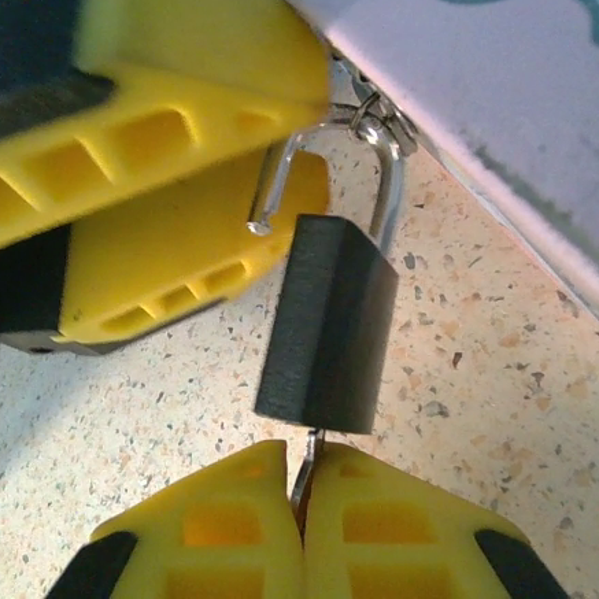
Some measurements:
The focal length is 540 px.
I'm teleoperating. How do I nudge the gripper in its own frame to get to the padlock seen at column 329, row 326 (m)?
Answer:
0.003 metres to the right, 0.033 metres up, 0.005 metres back.
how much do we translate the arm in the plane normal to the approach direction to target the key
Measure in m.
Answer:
0.000 metres to the right, 0.010 metres up.
